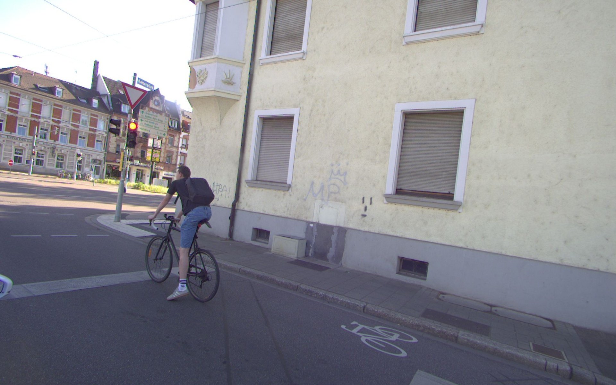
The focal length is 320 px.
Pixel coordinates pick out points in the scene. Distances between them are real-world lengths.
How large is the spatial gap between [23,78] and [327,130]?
195ft

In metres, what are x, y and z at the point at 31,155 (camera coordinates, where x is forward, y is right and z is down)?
(46.14, -40.43, -6.44)

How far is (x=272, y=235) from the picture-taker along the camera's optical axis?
8277mm

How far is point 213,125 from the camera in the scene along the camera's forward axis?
9.77m

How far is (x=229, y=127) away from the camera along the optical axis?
30.8 feet

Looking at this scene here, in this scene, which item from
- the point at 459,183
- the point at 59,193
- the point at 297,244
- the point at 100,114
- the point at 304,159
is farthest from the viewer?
the point at 100,114

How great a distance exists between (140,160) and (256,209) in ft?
191

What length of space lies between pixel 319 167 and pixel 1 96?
5622 cm

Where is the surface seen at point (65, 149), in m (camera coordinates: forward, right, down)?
(49.49, -38.08, -7.73)

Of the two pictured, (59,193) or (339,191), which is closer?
(339,191)

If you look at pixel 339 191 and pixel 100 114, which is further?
pixel 100 114

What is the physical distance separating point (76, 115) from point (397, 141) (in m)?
59.6

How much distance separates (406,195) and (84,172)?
59906mm

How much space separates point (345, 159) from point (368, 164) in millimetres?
586

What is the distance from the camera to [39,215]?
31.5ft

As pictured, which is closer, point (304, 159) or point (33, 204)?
point (304, 159)

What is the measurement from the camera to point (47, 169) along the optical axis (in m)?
47.8

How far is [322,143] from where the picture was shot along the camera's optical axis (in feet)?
25.3

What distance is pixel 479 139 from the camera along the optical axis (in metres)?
5.98

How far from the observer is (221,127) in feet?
31.5

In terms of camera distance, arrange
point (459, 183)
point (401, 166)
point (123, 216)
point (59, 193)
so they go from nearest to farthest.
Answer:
point (459, 183), point (401, 166), point (123, 216), point (59, 193)

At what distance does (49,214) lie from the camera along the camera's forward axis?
10176mm

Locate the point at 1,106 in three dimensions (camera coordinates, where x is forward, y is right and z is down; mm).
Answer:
(42939, -41812, -12375)
